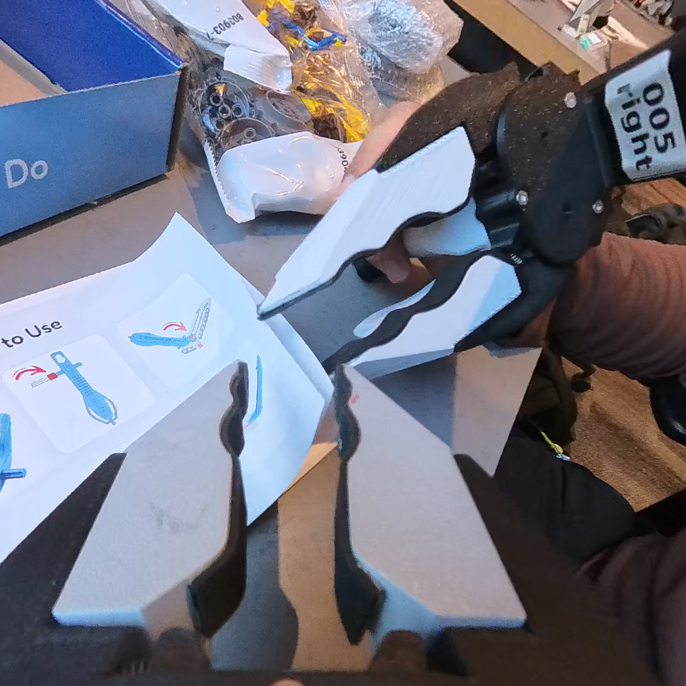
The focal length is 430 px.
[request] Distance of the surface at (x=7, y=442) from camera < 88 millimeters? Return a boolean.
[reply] False
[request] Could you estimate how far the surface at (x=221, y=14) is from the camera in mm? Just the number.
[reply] 274
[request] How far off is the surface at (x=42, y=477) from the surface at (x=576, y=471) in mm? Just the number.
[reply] 410
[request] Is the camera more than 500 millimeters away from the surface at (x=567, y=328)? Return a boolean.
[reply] False
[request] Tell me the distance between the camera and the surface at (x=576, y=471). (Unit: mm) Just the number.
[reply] 394
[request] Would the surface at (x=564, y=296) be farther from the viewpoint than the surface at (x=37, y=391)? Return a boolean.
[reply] True
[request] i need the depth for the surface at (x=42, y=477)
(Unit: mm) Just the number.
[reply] 130
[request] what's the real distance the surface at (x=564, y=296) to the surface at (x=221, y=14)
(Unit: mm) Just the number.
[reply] 276
